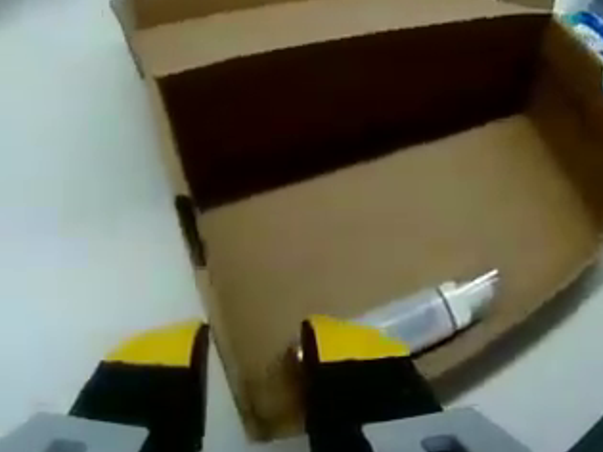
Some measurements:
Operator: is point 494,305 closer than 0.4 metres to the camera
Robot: yes
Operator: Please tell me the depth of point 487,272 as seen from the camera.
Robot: approx. 0.238 metres
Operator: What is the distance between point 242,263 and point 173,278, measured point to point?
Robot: approx. 0.039 metres
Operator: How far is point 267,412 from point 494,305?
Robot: approx. 0.145 metres
